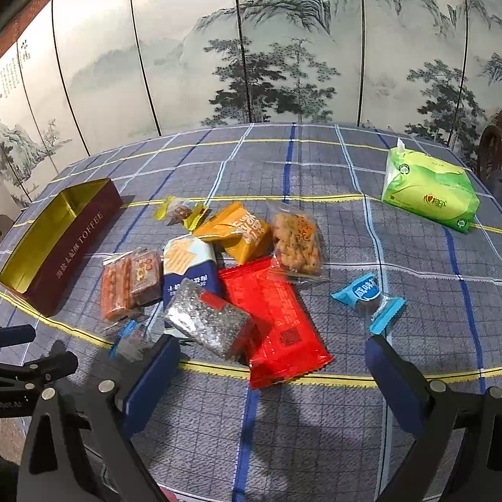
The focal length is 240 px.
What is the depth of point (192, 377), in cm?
16.4
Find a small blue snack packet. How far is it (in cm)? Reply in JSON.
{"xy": [363, 295], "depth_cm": 17.6}
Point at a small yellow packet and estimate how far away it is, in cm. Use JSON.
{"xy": [245, 236], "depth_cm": 21.7}
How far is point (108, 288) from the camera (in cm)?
20.4
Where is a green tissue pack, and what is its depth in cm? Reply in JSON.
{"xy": [433, 189], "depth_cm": 23.2}
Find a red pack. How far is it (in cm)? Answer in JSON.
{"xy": [285, 347], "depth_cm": 16.5}
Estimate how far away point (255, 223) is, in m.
0.224
